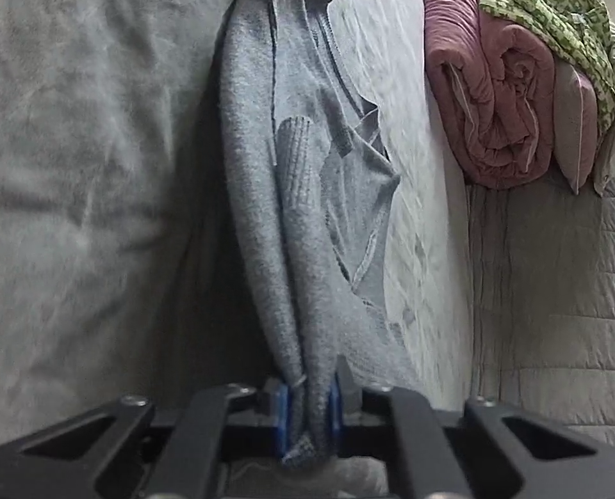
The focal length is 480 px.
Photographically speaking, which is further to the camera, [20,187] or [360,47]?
[360,47]

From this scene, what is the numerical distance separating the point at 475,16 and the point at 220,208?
103.2 centimetres

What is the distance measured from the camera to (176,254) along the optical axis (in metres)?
0.21

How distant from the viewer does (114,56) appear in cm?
18.3

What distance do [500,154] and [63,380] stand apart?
1.25 metres

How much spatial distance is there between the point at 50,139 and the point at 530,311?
1.15 meters

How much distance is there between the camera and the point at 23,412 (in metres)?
0.13

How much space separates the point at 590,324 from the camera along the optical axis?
3.393 feet

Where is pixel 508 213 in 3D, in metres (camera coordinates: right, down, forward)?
(0.563, -0.100, 1.259)

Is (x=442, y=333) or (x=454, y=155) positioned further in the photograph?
(x=454, y=155)

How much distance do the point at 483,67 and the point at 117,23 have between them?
3.249 feet

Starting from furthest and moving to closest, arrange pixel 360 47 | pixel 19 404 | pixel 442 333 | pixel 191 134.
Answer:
pixel 442 333
pixel 360 47
pixel 191 134
pixel 19 404

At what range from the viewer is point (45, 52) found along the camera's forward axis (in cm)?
14.6

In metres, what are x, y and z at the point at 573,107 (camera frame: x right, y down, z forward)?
(0.638, -0.342, 0.988)

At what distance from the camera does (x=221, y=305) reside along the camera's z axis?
23.5 centimetres

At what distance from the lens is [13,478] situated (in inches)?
2.26

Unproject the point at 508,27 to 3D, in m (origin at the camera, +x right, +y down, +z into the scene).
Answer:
(0.450, -0.495, 0.919)

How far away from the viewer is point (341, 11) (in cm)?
47.3

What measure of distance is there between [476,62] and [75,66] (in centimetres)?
100.3

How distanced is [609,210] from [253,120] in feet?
4.45

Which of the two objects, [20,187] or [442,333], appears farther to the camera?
[442,333]

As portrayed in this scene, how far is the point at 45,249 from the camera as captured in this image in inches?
5.86

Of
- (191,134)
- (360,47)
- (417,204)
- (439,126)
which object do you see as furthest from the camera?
(439,126)
